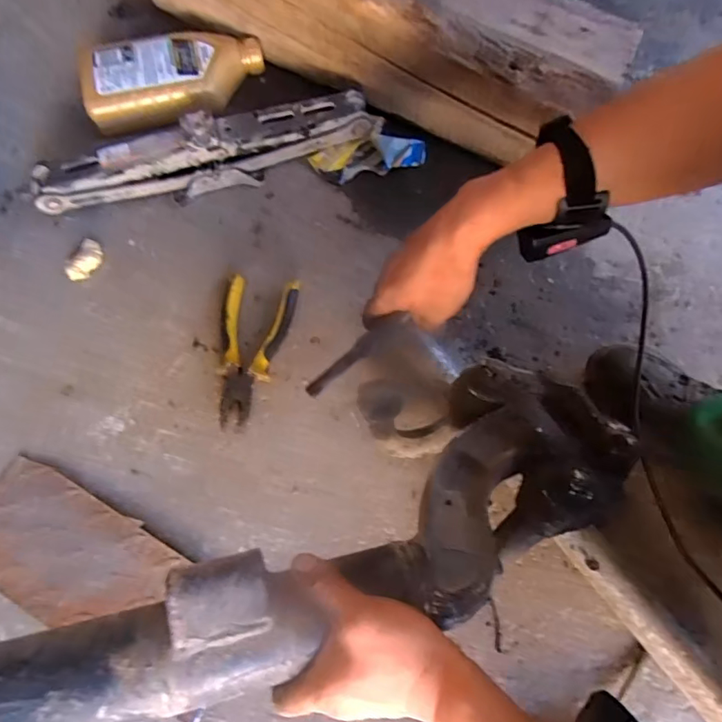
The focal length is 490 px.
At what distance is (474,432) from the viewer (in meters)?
0.443

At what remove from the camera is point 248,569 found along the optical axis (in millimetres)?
323

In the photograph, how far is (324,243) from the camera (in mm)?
621

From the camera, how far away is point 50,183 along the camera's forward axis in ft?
1.851

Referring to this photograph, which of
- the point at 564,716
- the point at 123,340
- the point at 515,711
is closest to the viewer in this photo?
the point at 515,711

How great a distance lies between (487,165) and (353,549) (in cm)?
51.5

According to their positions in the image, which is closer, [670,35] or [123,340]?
[123,340]

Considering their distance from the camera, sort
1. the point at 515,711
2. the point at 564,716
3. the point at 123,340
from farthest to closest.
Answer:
1. the point at 123,340
2. the point at 564,716
3. the point at 515,711

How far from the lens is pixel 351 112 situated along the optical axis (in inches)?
24.31

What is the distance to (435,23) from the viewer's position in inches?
21.41

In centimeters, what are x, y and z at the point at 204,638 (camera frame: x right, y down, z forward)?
(-9.9, 17.6, 31.2)

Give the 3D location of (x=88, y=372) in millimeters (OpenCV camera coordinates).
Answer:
(-312, 13, 563)

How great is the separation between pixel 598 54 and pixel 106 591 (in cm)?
76.2

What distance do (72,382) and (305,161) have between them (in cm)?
39.4

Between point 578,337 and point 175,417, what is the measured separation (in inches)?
18.84

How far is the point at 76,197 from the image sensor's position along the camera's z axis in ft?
1.912

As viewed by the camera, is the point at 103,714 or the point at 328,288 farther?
the point at 328,288

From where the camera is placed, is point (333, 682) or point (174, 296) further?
point (174, 296)

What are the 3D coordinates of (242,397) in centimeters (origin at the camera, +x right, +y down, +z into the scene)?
(-13.2, 4.0, 54.6)

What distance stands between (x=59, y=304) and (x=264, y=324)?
0.246 metres

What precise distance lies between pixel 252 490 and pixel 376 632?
262 mm

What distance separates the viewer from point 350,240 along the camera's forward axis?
0.623 m

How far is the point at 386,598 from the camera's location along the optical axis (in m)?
0.334
